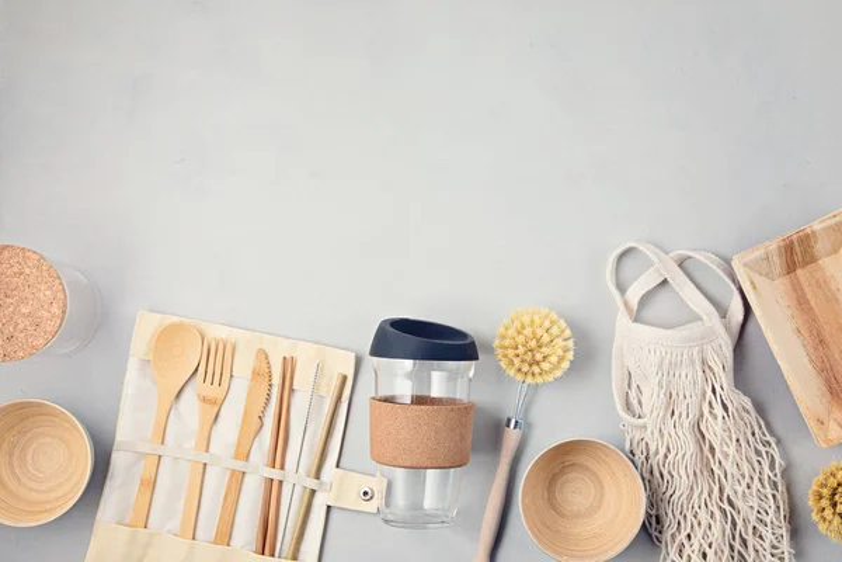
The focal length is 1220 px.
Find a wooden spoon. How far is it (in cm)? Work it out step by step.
Location: (169, 385)
Edges: (136, 527), (183, 322)
Size in the image = √((183 − 136)² + (527 − 322)²) = 210 px
Physical size ≈ 16.1 cm
Distance = focal length × physical size ÷ size in the image = 1220 × 16.1 ÷ 210 = 93.5 cm
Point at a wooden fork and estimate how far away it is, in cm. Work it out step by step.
Location: (208, 412)
Edges: (185, 537), (221, 339)
Size in the image = √((221 − 185)² + (537 − 339)²) = 201 px
Physical size ≈ 15.3 cm
Distance = focal length × physical size ÷ size in the image = 1220 × 15.3 ÷ 201 = 92.9 cm
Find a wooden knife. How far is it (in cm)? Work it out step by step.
Location: (244, 441)
Edges: (219, 544), (265, 351)
Size in the image = √((265 − 219)² + (544 − 351)²) = 198 px
Physical size ≈ 15.0 cm
Distance = focal length × physical size ÷ size in the image = 1220 × 15.0 ÷ 198 = 92.4 cm
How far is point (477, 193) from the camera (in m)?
0.93
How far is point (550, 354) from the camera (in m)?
0.88
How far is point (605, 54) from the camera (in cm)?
91.4
